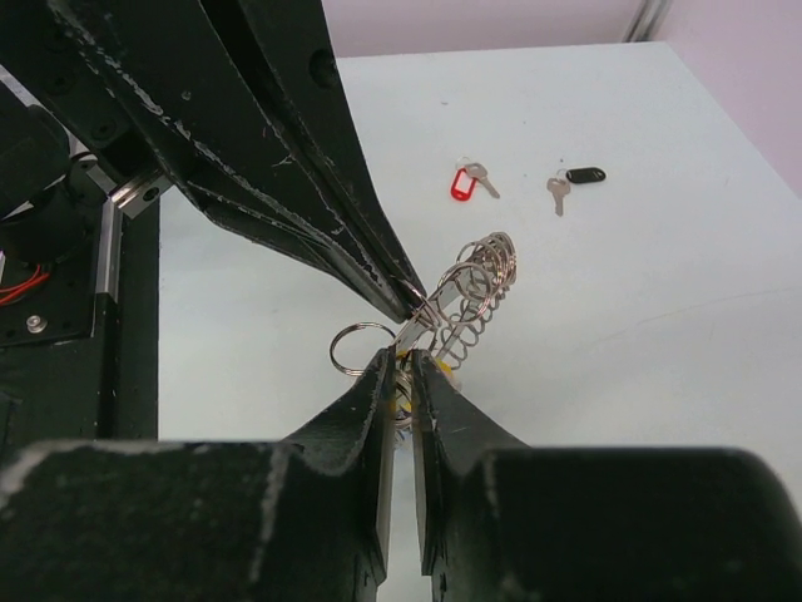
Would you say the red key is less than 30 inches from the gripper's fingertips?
yes
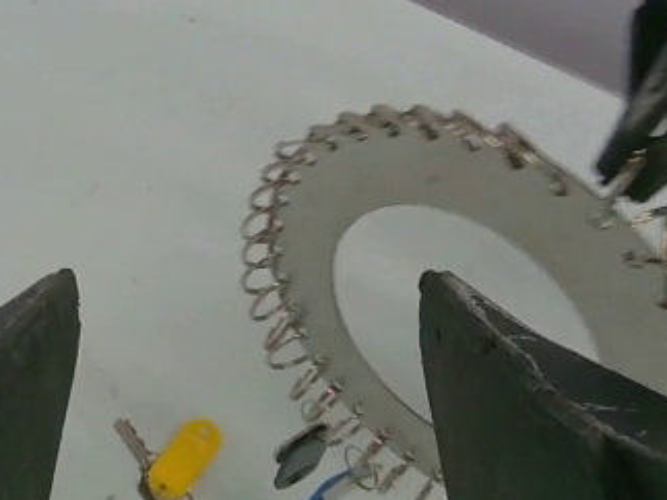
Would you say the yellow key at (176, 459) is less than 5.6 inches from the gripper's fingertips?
no
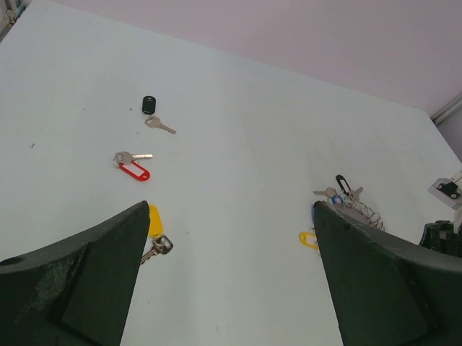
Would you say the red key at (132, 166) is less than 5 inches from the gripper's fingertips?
no
